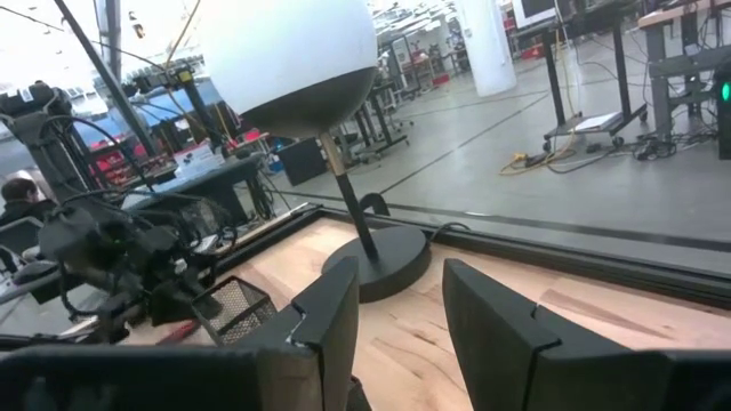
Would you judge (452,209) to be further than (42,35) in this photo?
No

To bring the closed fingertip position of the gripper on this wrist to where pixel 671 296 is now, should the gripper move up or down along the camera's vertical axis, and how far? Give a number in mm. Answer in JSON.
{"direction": "down", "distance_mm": 54}

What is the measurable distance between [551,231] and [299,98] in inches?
80.34

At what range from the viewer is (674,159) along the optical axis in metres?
2.332

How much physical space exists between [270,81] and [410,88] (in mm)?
5066

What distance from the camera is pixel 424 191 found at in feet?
11.137

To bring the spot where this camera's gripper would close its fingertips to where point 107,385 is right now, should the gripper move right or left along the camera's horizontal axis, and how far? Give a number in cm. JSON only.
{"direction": "left", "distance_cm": 3.6}

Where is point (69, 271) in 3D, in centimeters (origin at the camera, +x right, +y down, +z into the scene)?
(-37.7, 7.9, 46.4)

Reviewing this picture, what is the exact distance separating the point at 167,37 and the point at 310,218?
3.908 meters

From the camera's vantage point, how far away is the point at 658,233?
175.8 centimetres

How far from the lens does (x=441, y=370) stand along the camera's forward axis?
0.319 meters

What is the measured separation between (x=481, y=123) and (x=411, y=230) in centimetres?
422.4

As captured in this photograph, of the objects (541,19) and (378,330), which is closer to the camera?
(378,330)

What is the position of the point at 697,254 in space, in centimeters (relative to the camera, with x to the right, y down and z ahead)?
(139.9, 19.3, 156.3)

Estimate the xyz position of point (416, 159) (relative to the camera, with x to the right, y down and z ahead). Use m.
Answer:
(0.549, -0.559, 4.223)

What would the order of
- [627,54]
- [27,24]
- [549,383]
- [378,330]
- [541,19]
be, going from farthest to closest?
[27,24] > [627,54] > [541,19] > [378,330] > [549,383]

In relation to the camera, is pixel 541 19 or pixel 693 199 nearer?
pixel 693 199

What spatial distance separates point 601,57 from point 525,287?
4038 mm

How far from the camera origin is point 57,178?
0.532 metres

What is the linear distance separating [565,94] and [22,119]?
3.899m

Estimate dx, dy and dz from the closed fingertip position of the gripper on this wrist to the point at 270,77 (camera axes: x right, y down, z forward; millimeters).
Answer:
(-108, -150, 262)

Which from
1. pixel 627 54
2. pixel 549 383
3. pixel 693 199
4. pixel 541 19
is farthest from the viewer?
pixel 627 54

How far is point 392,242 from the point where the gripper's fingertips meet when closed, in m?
0.411

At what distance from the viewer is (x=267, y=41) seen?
0.362 meters

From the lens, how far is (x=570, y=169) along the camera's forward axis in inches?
107.37

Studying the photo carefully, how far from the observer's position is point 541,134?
3.622m

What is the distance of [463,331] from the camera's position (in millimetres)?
89
